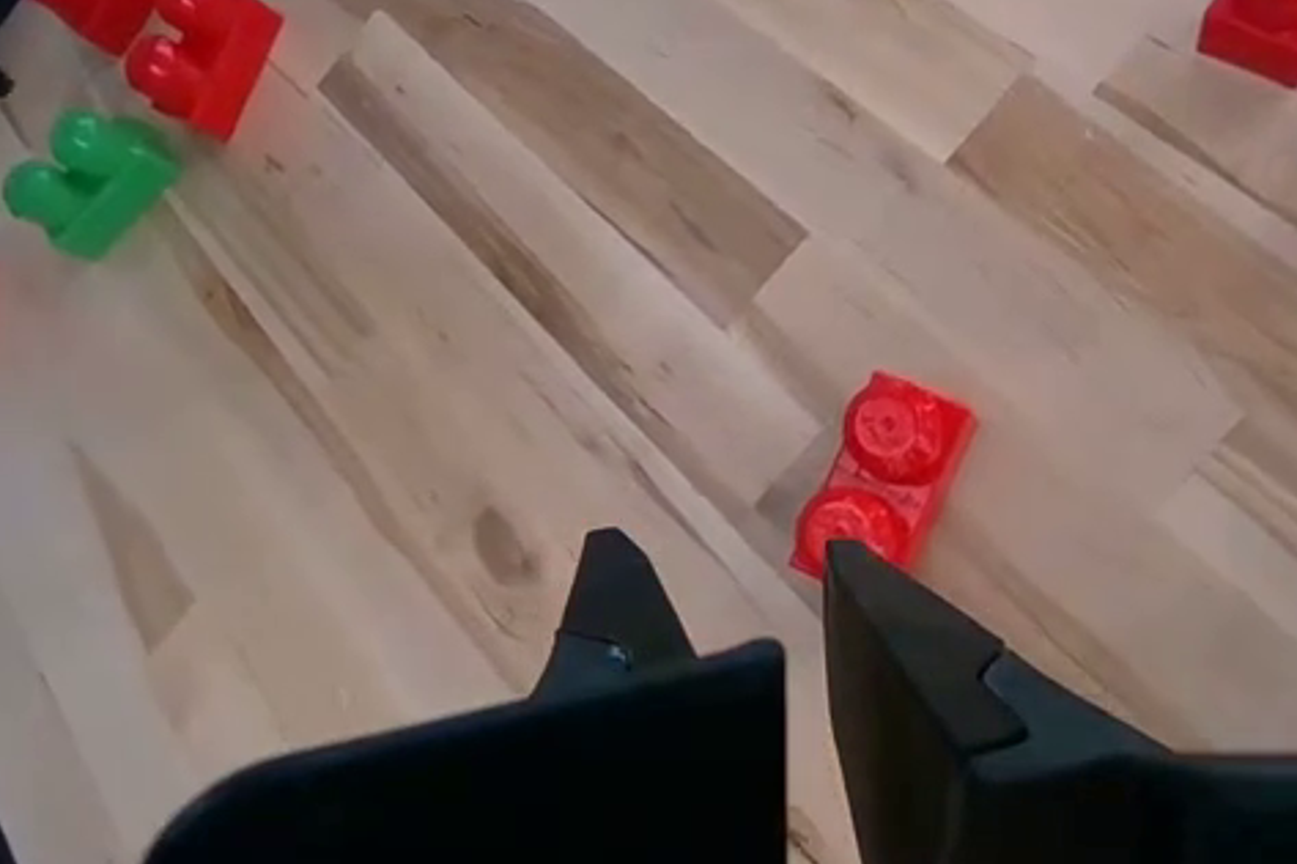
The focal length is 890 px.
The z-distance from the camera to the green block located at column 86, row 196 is 0.397 m.
